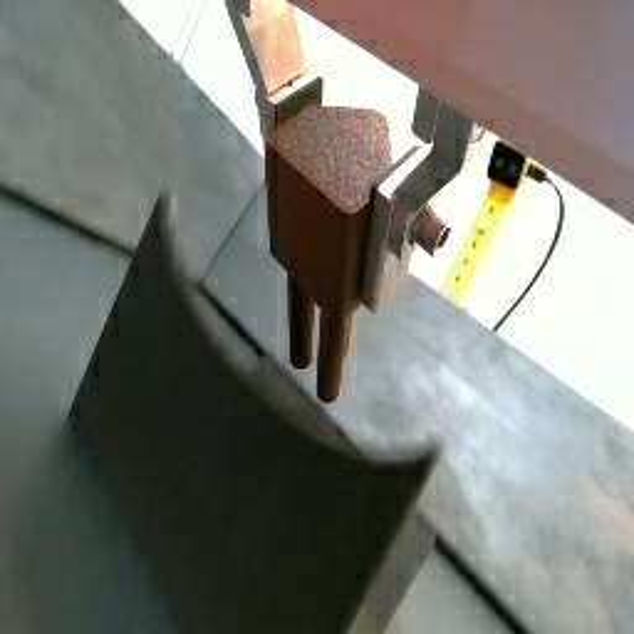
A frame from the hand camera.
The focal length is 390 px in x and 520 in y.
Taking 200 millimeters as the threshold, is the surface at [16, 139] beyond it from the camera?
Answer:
Yes.
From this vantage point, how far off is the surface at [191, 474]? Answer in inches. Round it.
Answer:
About 5 inches.
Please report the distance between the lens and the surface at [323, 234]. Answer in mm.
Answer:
About 119 millimeters.
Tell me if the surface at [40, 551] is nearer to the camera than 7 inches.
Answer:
Yes.
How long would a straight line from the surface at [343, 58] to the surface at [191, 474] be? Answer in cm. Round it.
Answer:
About 71 centimeters.
